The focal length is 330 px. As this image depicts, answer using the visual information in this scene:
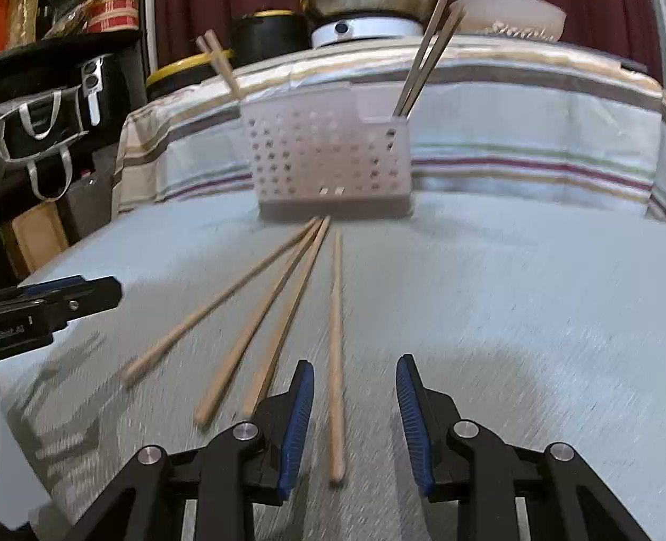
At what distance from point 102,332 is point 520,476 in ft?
0.945

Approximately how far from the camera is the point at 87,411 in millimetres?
144

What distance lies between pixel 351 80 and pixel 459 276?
15.62 inches

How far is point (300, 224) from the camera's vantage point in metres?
0.355

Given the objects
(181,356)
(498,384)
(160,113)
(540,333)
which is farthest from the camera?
(160,113)

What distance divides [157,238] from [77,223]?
2.160 feet

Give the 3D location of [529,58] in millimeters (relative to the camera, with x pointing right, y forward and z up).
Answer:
(279, 334, 319)

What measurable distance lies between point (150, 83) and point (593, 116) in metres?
1.045

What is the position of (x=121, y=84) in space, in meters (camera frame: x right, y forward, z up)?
(-0.769, 0.842, 0.679)

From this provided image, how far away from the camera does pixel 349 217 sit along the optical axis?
352 millimetres

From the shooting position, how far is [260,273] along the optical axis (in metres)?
0.264

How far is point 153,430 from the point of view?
134 millimetres

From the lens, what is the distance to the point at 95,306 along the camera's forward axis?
0.151m

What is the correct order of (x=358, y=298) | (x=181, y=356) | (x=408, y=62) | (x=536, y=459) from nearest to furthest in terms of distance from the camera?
1. (x=536, y=459)
2. (x=181, y=356)
3. (x=358, y=298)
4. (x=408, y=62)

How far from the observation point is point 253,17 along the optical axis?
599 millimetres

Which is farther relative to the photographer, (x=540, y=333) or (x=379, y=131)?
(x=379, y=131)

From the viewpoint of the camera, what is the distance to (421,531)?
83mm

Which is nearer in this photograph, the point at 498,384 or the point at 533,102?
the point at 498,384

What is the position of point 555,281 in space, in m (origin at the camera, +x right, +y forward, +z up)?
(0.163, 0.199, -0.006)

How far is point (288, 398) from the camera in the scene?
0.096 metres

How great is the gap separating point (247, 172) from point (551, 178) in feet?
1.822

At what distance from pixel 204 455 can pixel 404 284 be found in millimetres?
180

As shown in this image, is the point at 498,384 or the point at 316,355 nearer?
the point at 498,384
